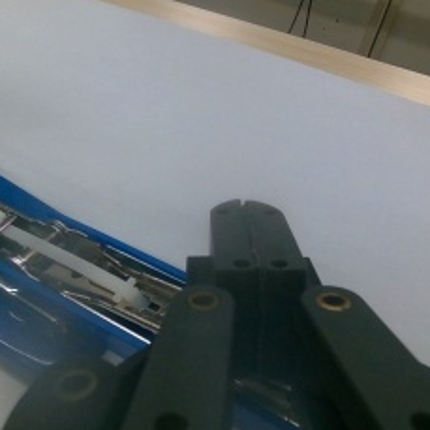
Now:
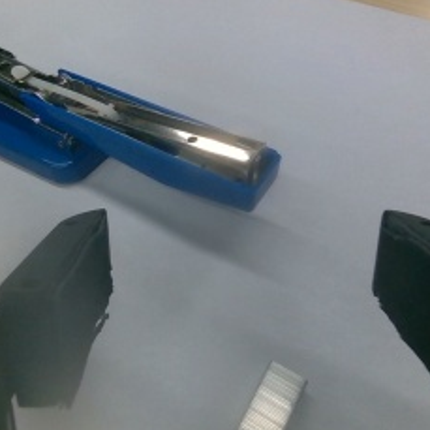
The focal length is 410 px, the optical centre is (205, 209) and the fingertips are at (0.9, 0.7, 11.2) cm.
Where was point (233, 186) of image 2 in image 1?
out of view
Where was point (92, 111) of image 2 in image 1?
[104, 290]
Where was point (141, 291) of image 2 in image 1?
out of view
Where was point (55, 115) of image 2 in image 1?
[42, 293]
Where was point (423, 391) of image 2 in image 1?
out of view
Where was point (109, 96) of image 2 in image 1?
[126, 261]
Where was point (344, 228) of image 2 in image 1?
out of view
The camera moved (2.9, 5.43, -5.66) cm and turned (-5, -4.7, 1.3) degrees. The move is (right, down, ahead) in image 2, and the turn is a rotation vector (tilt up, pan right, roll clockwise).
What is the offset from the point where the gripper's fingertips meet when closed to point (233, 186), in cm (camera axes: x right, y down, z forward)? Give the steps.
In image 1: out of view, so can't triangulate
Depth ~ 14.1 cm
Right of the camera = (x - centre x) * depth / focal length = (233 - 205) * 14.1 / 410 = 1.0 cm
Down from the camera = (y - centre y) * depth / focal length = (186 - 209) * 14.1 / 410 = -0.8 cm
Offset = (right, down, depth) - fingertips = (1.0, -0.8, 14.1) - (0.9, 0.7, 11.2) = (0.1, -1.5, 2.9) cm
If I closed now, would that point be between the fingertips? no
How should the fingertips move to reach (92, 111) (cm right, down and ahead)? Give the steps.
In image 1: (104, 290)
Lens distortion: small
Corrected for the turn = (104, 290) rotated by (5, 4.7, -1.3) degrees = (142, 254)
Parallax in y = 254 - 111 = 143 px
Pixels from centre = 254 - 209 = 45 px
Depth = (focal length * move down - pixels from centre * move ahead) / parallax = (410 * 5.43 - 45 * (-5.66)) / 143 = (2226.3 - (-254.7)) / 143 = 2481 / 143 = 17.3 cm
Right of the camera = (x - centre x) * depth / focal length = (92 - 205) * 17.3 / 410 = -4.8 cm
Down from the camera = (y - centre y) * depth / focal length = (111 - 209) * 17.3 / 410 = -4.1 cm
Offset = (right, down, depth) - fingertips = (-4.8, -4.1, 17.3) - (0.9, 0.7, 11.2) = (-5.7, -4.8, 6.1) cm
If I closed now, would that point be between the fingertips? no
